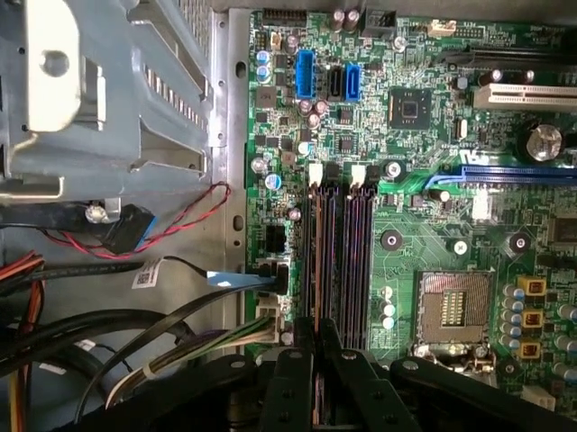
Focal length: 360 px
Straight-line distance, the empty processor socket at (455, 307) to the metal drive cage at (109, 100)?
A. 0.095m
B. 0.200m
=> B.
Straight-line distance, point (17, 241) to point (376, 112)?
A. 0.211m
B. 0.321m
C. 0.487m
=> A.
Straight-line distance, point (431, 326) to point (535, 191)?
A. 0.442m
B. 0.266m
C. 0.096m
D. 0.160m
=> C.
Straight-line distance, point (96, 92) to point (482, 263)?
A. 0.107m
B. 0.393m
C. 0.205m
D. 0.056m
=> C.
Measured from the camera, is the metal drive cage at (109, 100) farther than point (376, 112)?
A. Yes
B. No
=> B.
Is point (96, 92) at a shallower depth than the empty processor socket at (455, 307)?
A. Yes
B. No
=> A.
